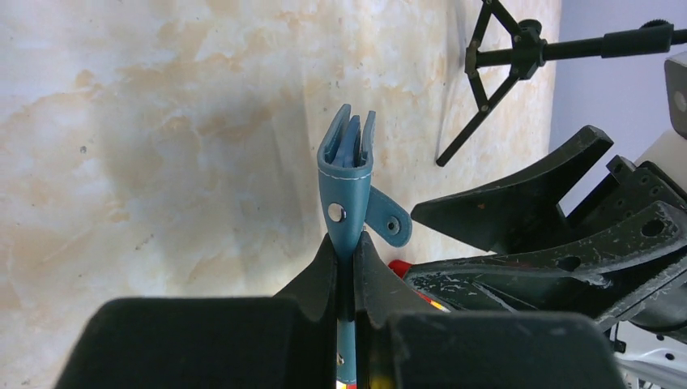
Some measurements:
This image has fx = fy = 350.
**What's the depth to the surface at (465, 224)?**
about 24.0 centimetres

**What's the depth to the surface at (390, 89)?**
about 26.8 centimetres

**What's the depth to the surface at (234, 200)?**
about 18.3 centimetres

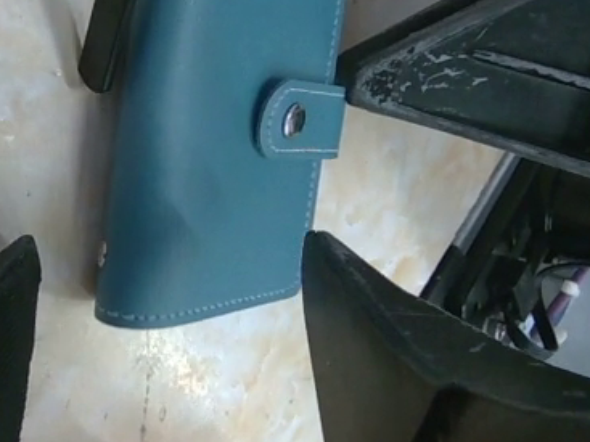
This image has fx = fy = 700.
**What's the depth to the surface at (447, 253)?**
about 33.7 centimetres

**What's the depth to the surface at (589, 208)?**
about 36.0 centimetres

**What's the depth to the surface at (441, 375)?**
about 8.1 centimetres

